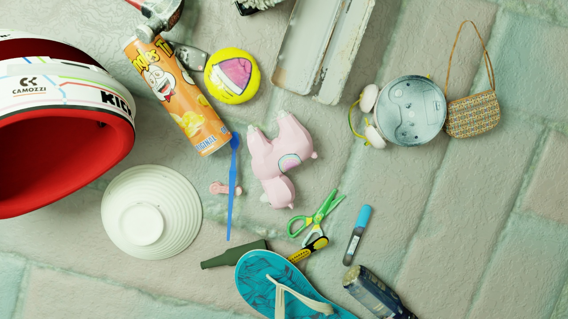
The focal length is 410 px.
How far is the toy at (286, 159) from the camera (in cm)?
69.0
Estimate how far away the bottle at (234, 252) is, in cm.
73.0
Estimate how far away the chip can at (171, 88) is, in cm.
65.8
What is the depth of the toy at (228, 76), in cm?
67.4
